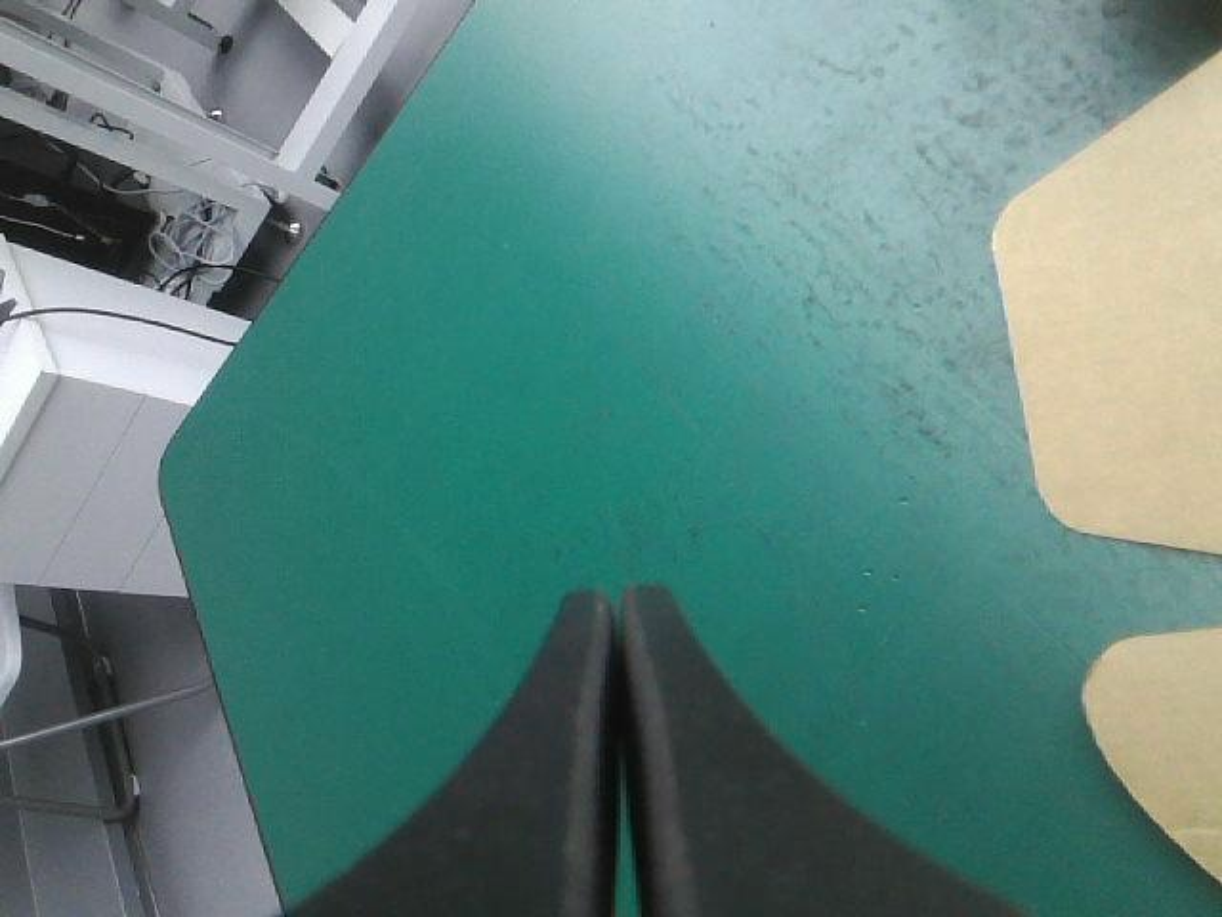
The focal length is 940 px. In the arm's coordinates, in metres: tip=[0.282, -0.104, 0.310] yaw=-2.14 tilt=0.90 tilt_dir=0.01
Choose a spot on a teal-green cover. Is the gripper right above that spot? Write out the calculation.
Teal-green cover: pixel (575, 287)
Going straight down, the gripper lands at: (1046, 711)
Error right in the picture ~ -0.183 m
Error up in the picture ~ 0.212 m
Picture right, in the arm's axes = (cos(yaw), sin(yaw)) = (cos(-2.14), sin(-2.14)) = (-0.539, -0.842)
Picture up, in the arm's axes = (-sin(yaw), cos(yaw)) = (0.842, -0.539)
Move = error right * picture right + error up * picture up = -0.183 * (-0.539, -0.842) + 0.212 * (0.842, -0.539) = (0.277, 0.040) m
New position = tip + move = (0.282, -0.104) + (0.277, 0.040) = (0.559, -0.064) m
Length of the move = sqrt(0.277**2 + 0.040**2) = 0.280 m
Lined up (within 0.02 m)? 0.280 >= 0.02, so no
